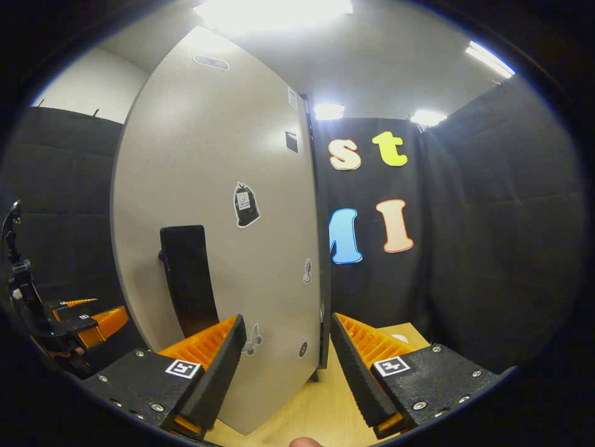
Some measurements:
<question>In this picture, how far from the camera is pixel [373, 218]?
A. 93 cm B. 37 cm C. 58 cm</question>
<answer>A</answer>
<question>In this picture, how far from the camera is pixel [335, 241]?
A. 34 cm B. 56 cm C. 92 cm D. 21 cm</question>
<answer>C</answer>
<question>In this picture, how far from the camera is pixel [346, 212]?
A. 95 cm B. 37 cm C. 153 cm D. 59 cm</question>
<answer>A</answer>
